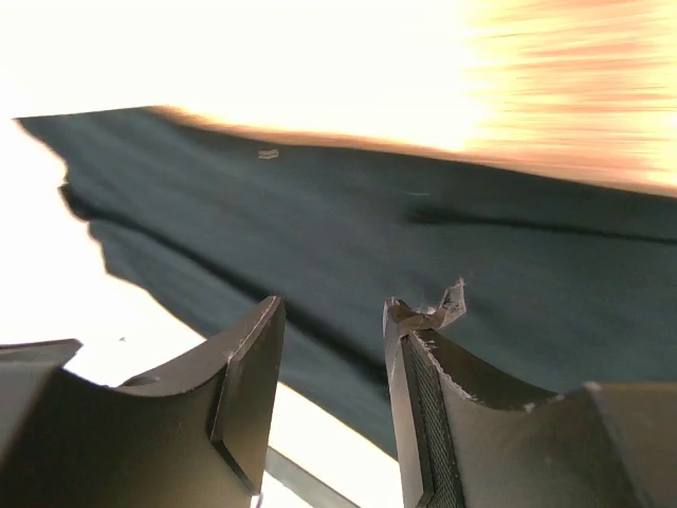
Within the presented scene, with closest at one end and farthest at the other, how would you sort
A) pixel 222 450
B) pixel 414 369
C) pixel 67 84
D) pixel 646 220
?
pixel 222 450 < pixel 414 369 < pixel 646 220 < pixel 67 84

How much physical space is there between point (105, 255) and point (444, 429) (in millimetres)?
542

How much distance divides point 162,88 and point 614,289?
0.26 metres

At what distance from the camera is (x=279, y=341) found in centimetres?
13.5

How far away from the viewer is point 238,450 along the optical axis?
3.36 inches

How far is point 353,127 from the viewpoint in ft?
0.58

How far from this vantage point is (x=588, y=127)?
124 mm

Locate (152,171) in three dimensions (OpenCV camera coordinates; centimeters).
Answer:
(-14.2, -6.2, 31.3)

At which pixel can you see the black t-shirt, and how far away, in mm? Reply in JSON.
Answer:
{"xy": [424, 243], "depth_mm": 183}

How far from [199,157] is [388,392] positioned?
0.640 feet

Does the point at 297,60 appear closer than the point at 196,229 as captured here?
Yes

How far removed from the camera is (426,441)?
0.08 meters

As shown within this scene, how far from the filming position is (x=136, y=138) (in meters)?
0.30

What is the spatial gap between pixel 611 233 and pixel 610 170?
2.0 cm

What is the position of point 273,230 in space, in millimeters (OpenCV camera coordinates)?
(-41, -14, 254)

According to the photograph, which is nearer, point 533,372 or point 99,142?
point 533,372

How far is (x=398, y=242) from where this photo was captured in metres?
0.19

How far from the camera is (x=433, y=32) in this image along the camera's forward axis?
137 millimetres
